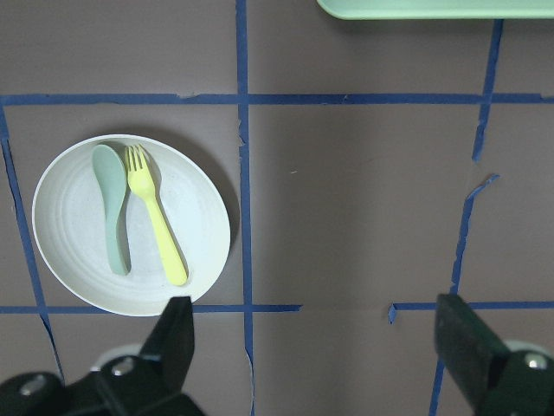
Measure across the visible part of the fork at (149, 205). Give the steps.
True size ≈ 15.7 cm
Endpoints: (128, 147), (178, 285)
Size in the image = √((178 − 128)² + (285 − 147)²) = 147 px
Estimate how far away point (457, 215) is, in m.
0.437
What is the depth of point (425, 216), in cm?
43.7
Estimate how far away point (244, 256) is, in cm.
45.1
